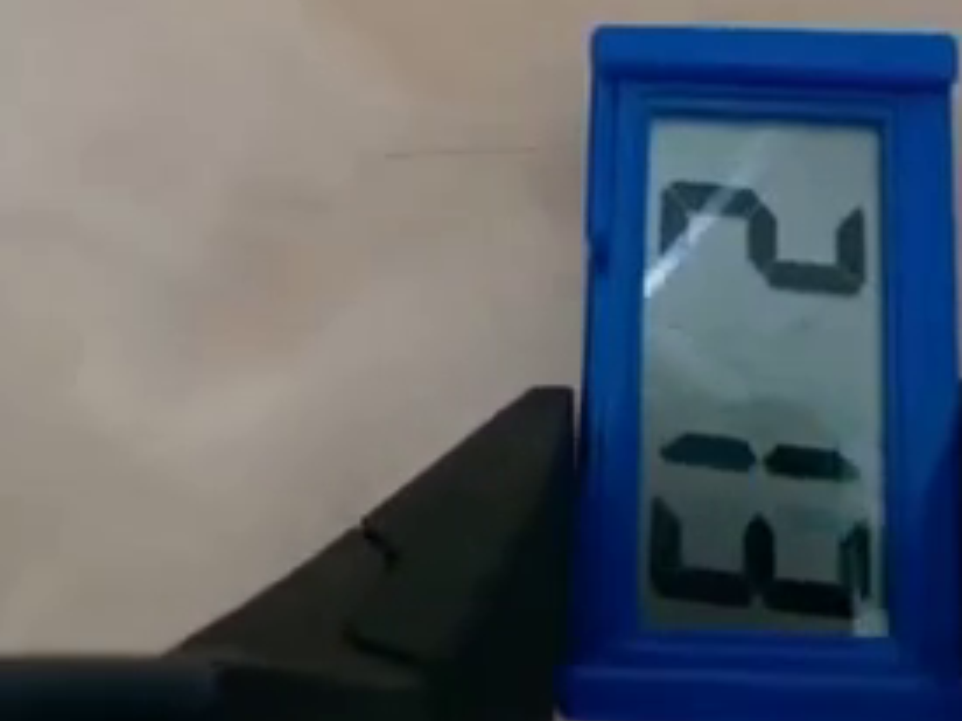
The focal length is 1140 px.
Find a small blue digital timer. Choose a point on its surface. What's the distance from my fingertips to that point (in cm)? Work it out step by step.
Where the fingertips would meet: pixel (752, 424), depth ≈ 10.9 cm
Small blue digital timer: pixel (767, 390), depth ≈ 9.7 cm
Forward = object depth - fingertip depth = 9.7 - 10.9 = -1.2 cm
Right of the fingertips ≈ 0.0 cm
Down from the fingertips ≈ -0.5 cm
Straight-line distance = sqrt(forward^2 + right^2 + down^2) = sqrt((-1.2)^2 + 0.0^2 + (-0.5)^2) = 1.3 cm
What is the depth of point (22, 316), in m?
0.120
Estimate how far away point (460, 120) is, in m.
0.123
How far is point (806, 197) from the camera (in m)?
0.101
